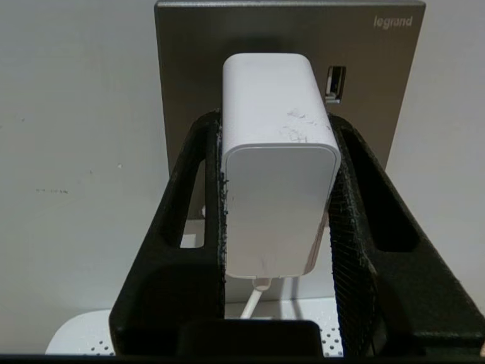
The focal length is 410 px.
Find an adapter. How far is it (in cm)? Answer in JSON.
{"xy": [277, 163], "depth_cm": 11.1}
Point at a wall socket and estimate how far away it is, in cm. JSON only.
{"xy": [185, 36], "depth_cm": 13.6}
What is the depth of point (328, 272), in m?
0.209
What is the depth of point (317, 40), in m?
0.139
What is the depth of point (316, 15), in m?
0.135
